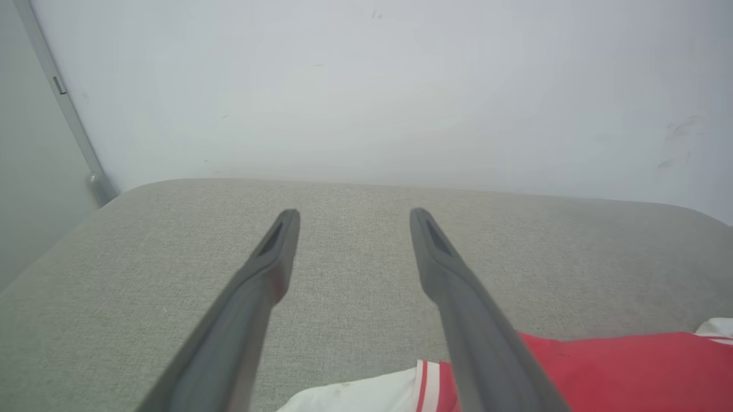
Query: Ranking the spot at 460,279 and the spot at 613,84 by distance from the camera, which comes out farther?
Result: The spot at 613,84
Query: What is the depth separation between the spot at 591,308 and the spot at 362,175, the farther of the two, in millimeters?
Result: 391 millimetres
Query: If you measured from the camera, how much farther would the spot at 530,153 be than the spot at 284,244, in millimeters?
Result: 549 millimetres
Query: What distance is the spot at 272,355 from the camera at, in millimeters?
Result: 224 millimetres
